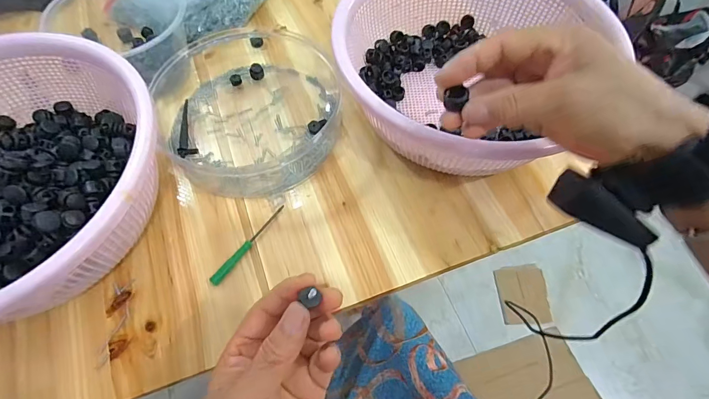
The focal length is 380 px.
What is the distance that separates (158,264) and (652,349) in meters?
1.299

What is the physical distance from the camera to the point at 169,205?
1.275 ft

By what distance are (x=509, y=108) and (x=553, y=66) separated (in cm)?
3.4

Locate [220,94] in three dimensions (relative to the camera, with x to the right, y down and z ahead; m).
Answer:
(-0.164, -0.128, 0.458)

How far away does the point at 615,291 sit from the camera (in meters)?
1.120

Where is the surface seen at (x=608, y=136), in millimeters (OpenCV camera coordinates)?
(145, -36, 214)

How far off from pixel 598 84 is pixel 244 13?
0.461 metres

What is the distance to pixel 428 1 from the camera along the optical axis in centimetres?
47.8

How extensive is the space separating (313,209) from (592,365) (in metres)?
1.125

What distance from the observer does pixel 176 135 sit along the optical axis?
423 millimetres

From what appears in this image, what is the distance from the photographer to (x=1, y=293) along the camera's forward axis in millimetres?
243

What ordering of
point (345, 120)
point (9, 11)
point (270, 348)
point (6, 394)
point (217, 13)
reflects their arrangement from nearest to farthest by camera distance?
1. point (270, 348)
2. point (6, 394)
3. point (345, 120)
4. point (217, 13)
5. point (9, 11)

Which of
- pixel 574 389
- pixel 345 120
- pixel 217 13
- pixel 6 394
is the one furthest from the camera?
pixel 574 389

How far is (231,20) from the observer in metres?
0.504

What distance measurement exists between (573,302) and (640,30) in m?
1.001

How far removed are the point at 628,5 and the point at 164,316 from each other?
67.53 inches

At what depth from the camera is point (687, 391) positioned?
40.90 inches

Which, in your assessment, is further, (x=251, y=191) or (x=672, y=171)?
(x=251, y=191)

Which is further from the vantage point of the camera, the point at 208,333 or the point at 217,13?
the point at 217,13

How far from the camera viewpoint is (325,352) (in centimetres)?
22.9

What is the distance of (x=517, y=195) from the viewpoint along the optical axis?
402mm

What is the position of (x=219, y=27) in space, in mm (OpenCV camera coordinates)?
(-180, -228, 498)

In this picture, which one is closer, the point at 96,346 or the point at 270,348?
the point at 270,348
